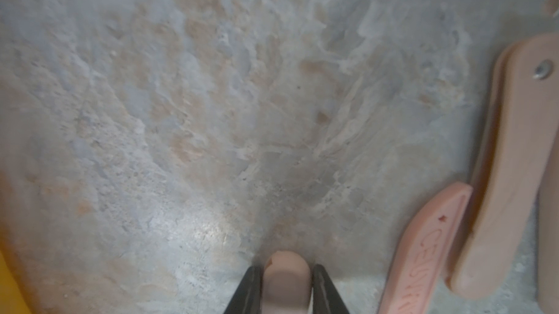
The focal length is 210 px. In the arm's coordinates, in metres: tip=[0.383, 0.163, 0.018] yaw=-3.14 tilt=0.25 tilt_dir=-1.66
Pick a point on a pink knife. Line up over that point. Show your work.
Pink knife: at (285, 293)
Going straight down, the gripper lands at: (287, 272)
Offset right in the image ~ -0.001 m
Offset up in the image ~ -0.002 m
Image right, in the arm's axes = (cos(yaw), sin(yaw)) = (cos(-3.14), sin(-3.14)) = (-1.000, -0.002)
Image up, in the arm's axes = (-sin(yaw), cos(yaw)) = (0.002, -1.000)
Move = offset right * image right + offset up * image up = -0.001 * (-1.000, -0.002) + (-0.002) * (0.002, -1.000) = (0.001, 0.002) m
Goal = tip + move = (0.383, 0.163) + (0.001, 0.002) = (0.384, 0.165) m
Distance to move = sqrt(0.001**2 + 0.002**2) = 0.002 m
Lined up before moving (within 0.02 m)? 0.002 < 0.02, so yes
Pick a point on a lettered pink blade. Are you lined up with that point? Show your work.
Lettered pink blade: at (420, 264)
Going straight down, the gripper lands at: (287, 272)
Offset right in the image ~ 0.060 m
Offset up in the image ~ 0.005 m
Image right, in the arm's axes = (cos(yaw), sin(yaw)) = (cos(-3.14), sin(-3.14)) = (-1.000, -0.002)
Image up, in the arm's axes = (-sin(yaw), cos(yaw)) = (0.002, -1.000)
Move = offset right * image right + offset up * image up = 0.060 * (-1.000, -0.002) + 0.005 * (0.002, -1.000) = (-0.060, -0.005) m
Goal = tip + move = (0.383, 0.163) + (-0.060, -0.005) = (0.323, 0.158) m
Distance to move = sqrt((-0.060)**2 + (-0.005)**2) = 0.060 m
Lined up (within 0.02 m)? 0.060 >= 0.02, so no
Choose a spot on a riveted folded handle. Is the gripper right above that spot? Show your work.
Riveted folded handle: at (521, 159)
Going straight down, the gripper lands at: (287, 272)
Offset right in the image ~ 0.085 m
Offset up in the image ~ 0.053 m
Image right, in the arm's axes = (cos(yaw), sin(yaw)) = (cos(-3.14), sin(-3.14)) = (-1.000, -0.002)
Image up, in the arm's axes = (-sin(yaw), cos(yaw)) = (0.002, -1.000)
Move = offset right * image right + offset up * image up = 0.085 * (-1.000, -0.002) + 0.053 * (0.002, -1.000) = (-0.085, -0.053) m
Goal = tip + move = (0.383, 0.163) + (-0.085, -0.053) = (0.298, 0.110) m
Distance to move = sqrt((-0.085)**2 + (-0.053)**2) = 0.100 m
Lined up (within 0.02 m)? 0.100 >= 0.02, so no
